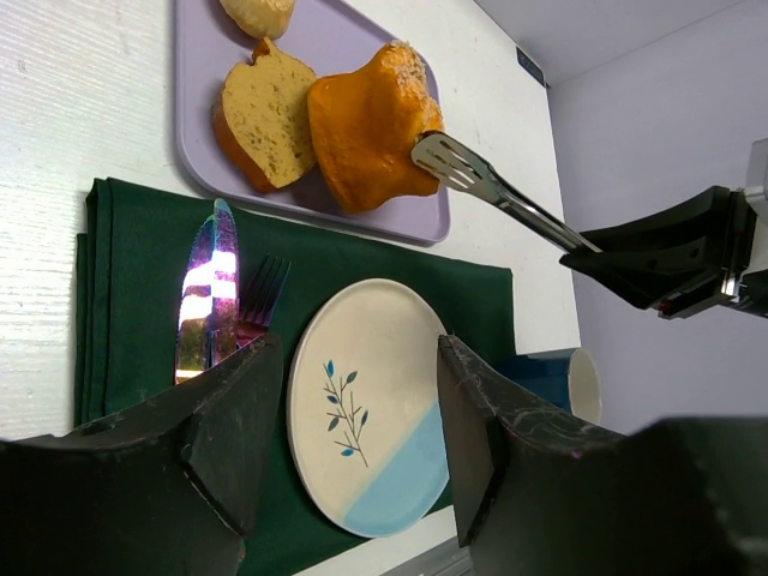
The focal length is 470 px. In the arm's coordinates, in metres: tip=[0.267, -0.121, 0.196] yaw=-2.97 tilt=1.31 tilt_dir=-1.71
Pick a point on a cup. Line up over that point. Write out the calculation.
Cup: at (564, 382)
Where the gripper would land: (137, 380)
Offset right in the picture ≈ 0.338 m
Offset up in the picture ≈ 0.018 m
Picture right, in the arm's axes = (cos(yaw), sin(yaw)) = (cos(-2.97), sin(-2.97)) = (-0.985, -0.171)
Picture up, in the arm's axes = (-sin(yaw), cos(yaw)) = (0.171, -0.985)
Move = offset right × picture right + offset up × picture up = 0.338 × (-0.985, -0.171) + 0.018 × (0.171, -0.985) = (-0.330, -0.076) m
Target = tip + move = (0.267, -0.121) + (-0.330, -0.076) = (-0.063, -0.197) m
Length of the move = √((-0.330)² + (-0.076)²) = 0.339 m
Already lined up (within 0.02 m)? 0.339 ≥ 0.02, so no
